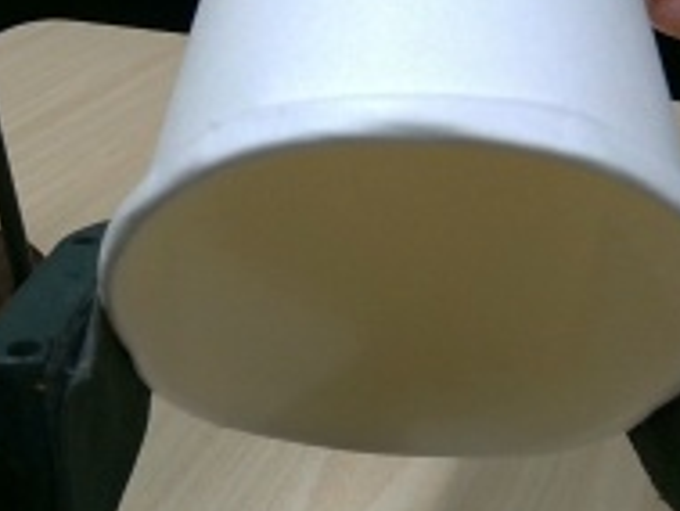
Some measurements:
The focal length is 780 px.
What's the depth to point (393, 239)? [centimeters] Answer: 6.2
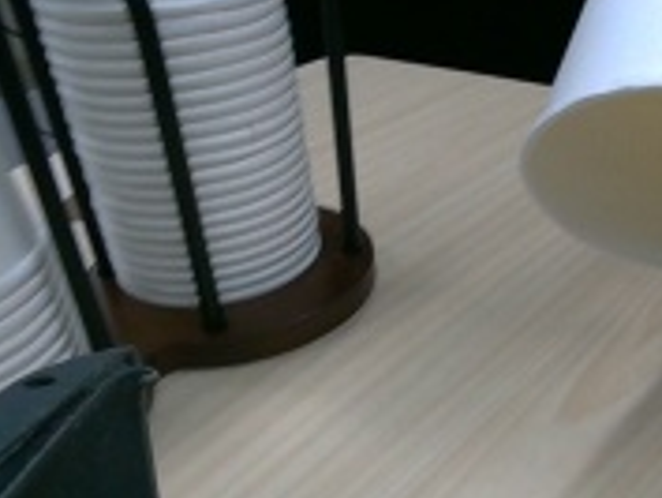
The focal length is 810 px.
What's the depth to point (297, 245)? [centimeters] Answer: 29.3
